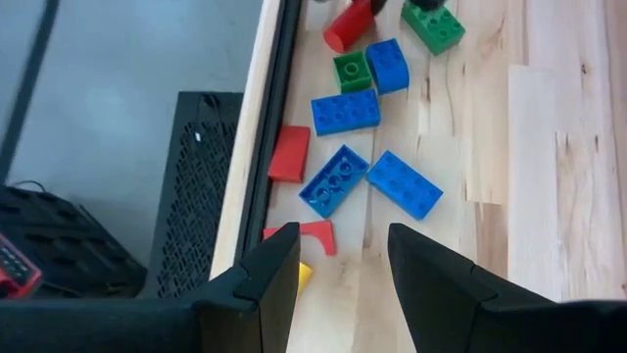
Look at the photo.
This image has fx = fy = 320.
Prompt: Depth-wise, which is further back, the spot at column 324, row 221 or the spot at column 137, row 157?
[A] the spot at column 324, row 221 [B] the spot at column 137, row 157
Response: B

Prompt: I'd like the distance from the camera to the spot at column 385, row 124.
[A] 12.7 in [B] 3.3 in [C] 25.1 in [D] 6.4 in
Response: A

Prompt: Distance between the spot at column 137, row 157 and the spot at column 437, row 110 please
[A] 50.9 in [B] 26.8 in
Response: A

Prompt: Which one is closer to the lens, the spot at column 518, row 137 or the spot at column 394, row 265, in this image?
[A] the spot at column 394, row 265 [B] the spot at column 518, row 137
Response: A

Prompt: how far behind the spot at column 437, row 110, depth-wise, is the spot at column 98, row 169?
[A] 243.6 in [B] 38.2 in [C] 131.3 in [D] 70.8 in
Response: B

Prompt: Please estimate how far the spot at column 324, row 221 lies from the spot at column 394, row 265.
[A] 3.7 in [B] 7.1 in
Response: B

